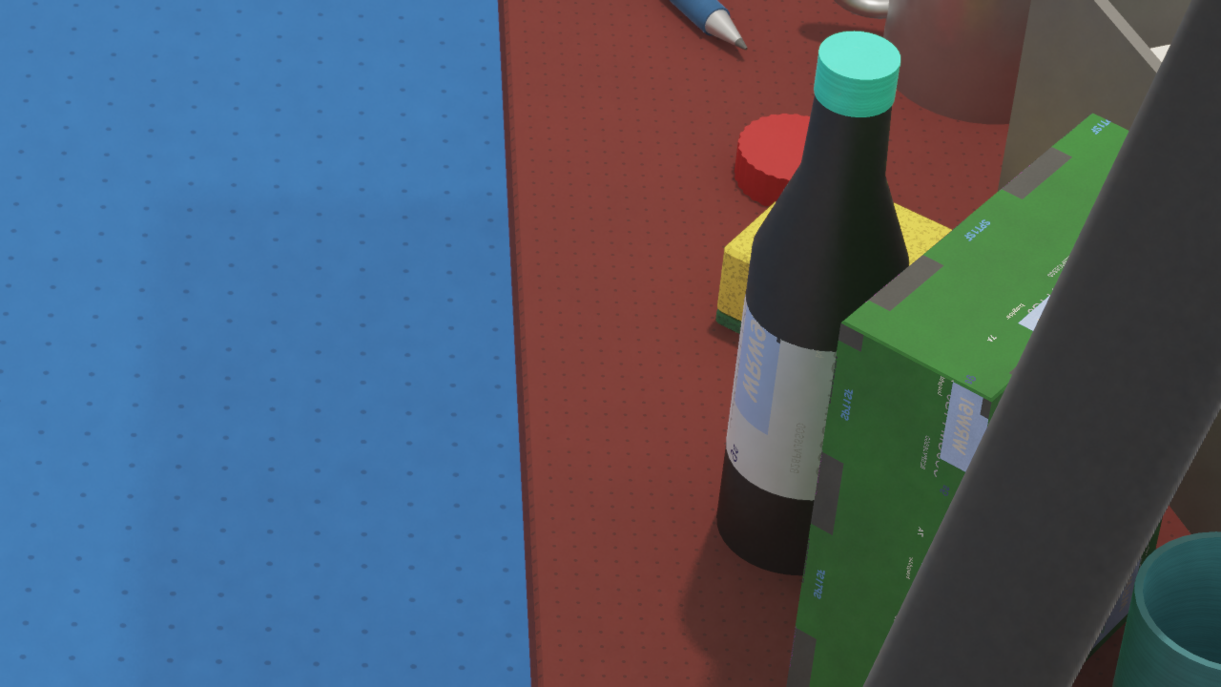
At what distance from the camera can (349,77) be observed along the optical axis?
11.190ft

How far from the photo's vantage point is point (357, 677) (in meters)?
2.887

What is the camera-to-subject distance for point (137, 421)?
3.070m

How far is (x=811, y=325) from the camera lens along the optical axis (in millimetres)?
1601

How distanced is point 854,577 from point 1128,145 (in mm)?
439

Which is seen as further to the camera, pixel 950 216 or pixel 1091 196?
pixel 950 216

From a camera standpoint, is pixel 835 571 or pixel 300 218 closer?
pixel 835 571

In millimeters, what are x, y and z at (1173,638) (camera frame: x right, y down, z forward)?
(212, 111, 1610)

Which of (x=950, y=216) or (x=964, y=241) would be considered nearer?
(x=964, y=241)

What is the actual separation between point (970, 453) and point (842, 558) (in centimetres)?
8.6

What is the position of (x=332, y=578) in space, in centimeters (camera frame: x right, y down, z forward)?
(-19.3, 16.3, 296.0)

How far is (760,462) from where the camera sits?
1651 millimetres

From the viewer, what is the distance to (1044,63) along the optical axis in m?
1.755

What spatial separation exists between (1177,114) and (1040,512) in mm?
145

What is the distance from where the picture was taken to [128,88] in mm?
3376

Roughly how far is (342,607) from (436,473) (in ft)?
0.513

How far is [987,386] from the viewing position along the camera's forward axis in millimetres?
1448

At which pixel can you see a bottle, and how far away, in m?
(807, 301), 1.594 m
